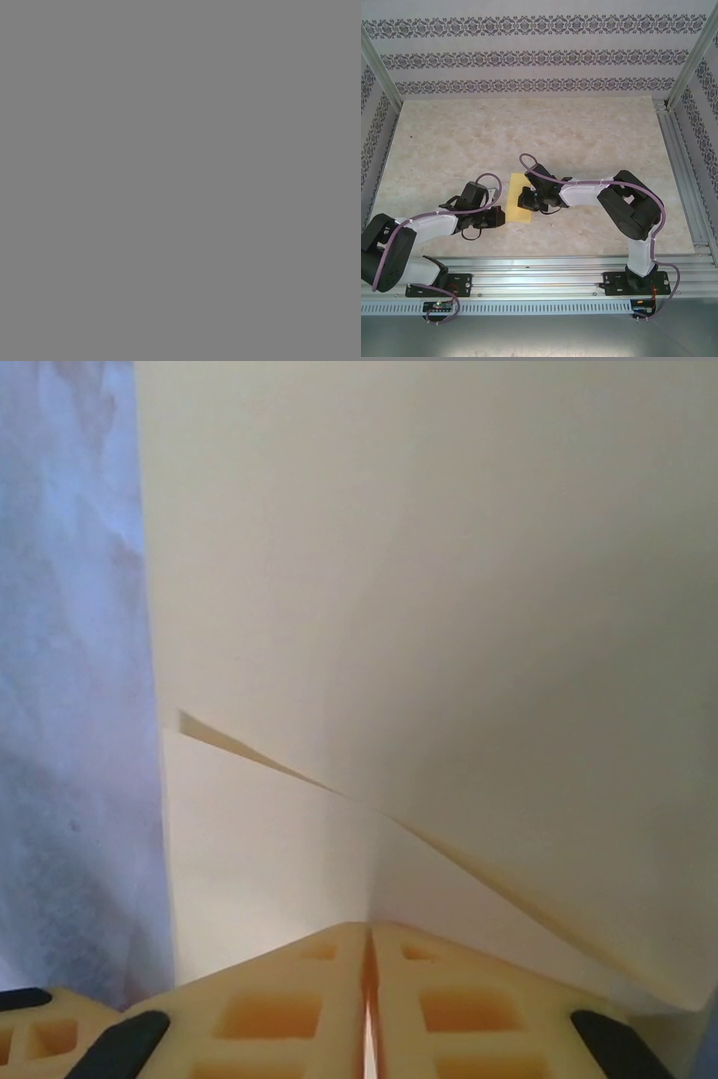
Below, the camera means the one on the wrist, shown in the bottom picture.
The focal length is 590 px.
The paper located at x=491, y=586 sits 2.3 inches from the gripper's fingertips.
